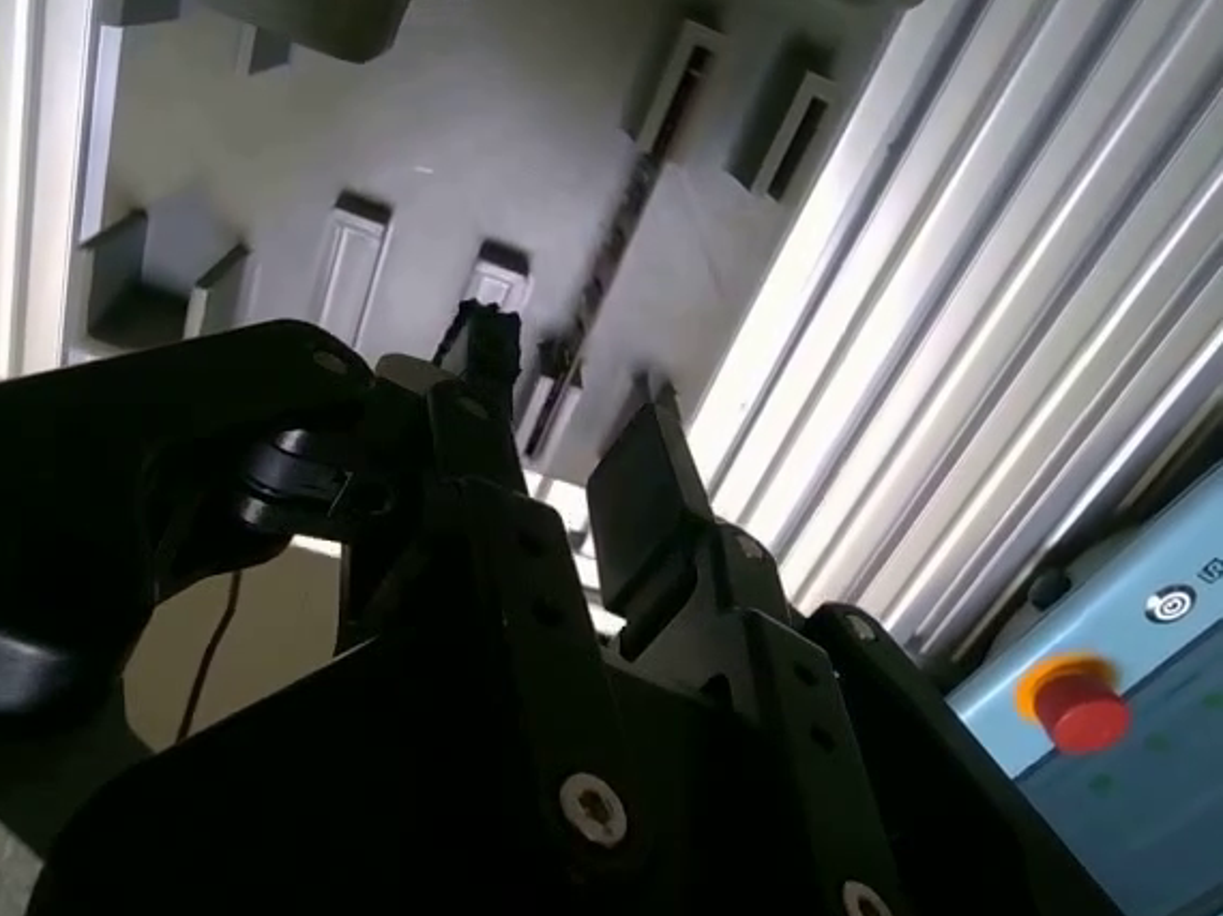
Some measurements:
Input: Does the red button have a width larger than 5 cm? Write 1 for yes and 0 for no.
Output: 0
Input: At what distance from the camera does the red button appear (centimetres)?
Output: about 30.3 cm
